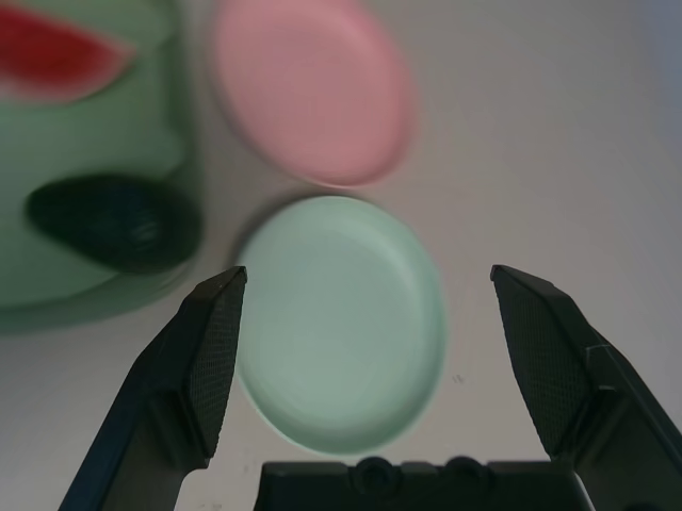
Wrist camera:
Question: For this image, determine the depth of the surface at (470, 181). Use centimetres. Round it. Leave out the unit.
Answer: 45

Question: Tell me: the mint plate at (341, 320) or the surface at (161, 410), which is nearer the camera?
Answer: surface at (161, 410)

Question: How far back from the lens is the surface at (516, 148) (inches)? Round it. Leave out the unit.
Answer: 19

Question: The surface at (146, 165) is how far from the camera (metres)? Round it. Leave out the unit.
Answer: 0.28

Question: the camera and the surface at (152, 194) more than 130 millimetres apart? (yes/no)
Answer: yes

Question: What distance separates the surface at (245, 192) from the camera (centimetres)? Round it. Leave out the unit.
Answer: 32

